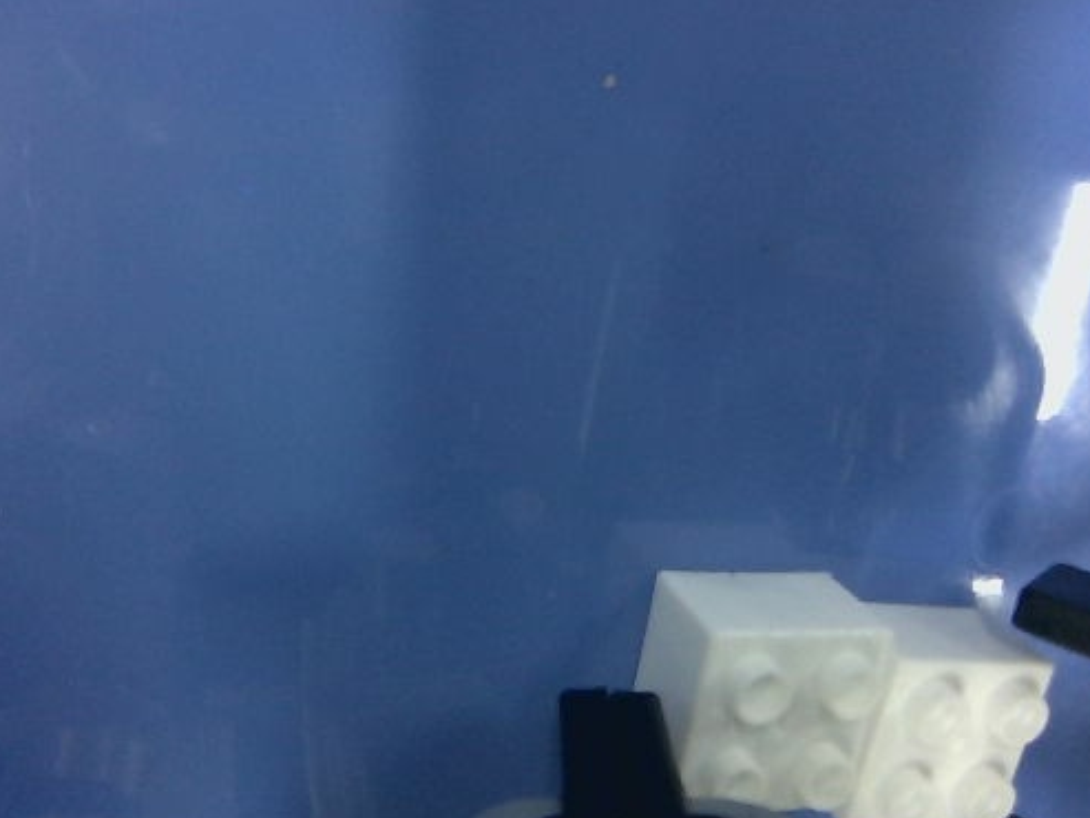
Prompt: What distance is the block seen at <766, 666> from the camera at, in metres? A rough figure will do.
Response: 0.15 metres

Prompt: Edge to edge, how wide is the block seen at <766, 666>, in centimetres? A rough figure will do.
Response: 4 centimetres

